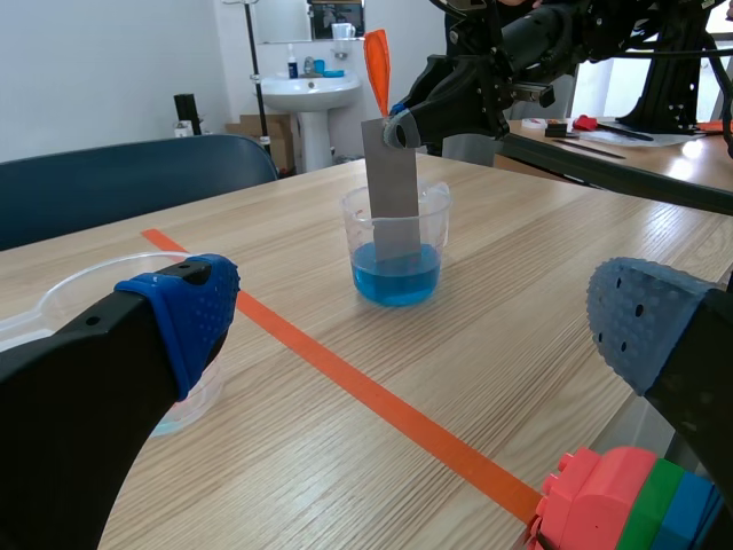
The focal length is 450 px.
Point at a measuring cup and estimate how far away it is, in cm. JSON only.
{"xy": [395, 274], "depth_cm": 36.9}
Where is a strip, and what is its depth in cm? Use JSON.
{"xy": [489, 478], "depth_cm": 23.6}
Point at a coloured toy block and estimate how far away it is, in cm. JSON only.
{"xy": [649, 509], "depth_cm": 16.5}
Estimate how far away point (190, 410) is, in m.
0.272
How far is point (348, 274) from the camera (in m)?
0.447
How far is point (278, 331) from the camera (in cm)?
36.0
